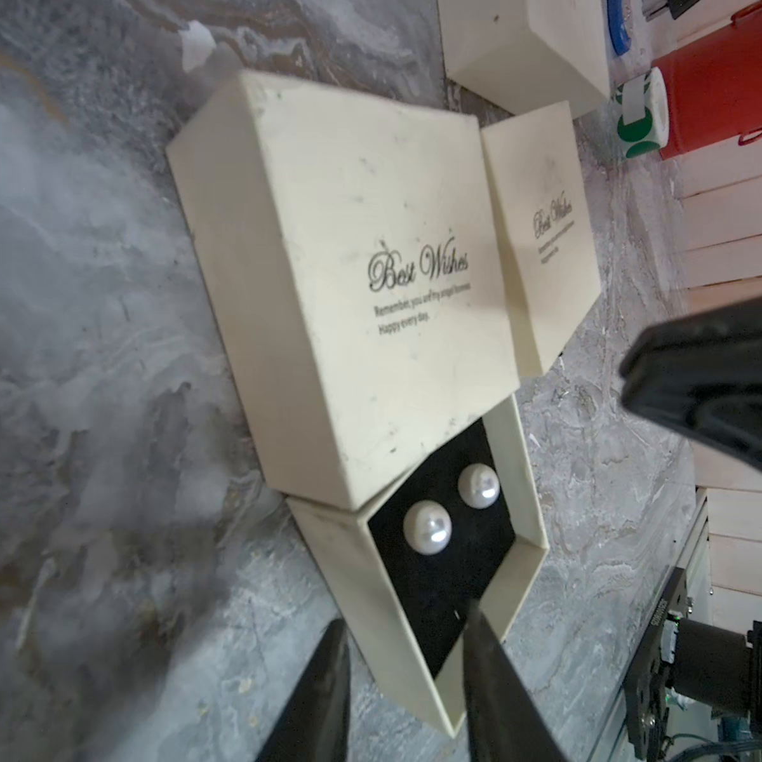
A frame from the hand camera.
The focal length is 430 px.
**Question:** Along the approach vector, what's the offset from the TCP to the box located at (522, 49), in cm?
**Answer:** Looks like 13.3 cm.

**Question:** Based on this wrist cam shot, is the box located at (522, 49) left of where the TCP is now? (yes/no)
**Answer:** no

